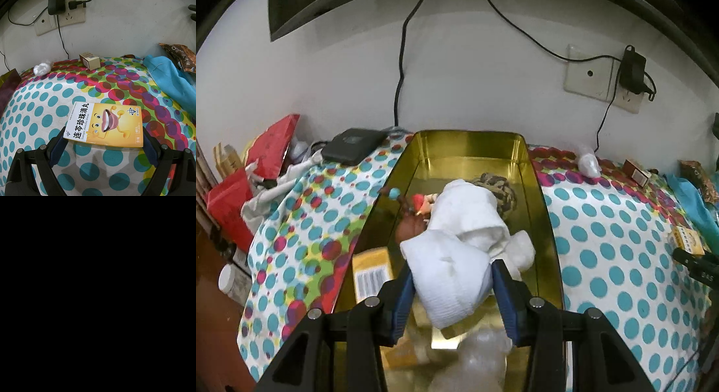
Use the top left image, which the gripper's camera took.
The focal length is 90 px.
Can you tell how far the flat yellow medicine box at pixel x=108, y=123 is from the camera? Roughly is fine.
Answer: 9 centimeters
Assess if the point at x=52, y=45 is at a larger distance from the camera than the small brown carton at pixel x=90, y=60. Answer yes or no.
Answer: yes
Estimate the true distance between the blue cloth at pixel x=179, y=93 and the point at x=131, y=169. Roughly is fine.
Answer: 14 centimeters
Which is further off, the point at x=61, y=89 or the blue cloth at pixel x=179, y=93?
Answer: the point at x=61, y=89
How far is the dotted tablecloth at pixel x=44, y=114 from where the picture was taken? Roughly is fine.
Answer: 14 centimeters
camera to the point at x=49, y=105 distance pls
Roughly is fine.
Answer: 15 centimeters
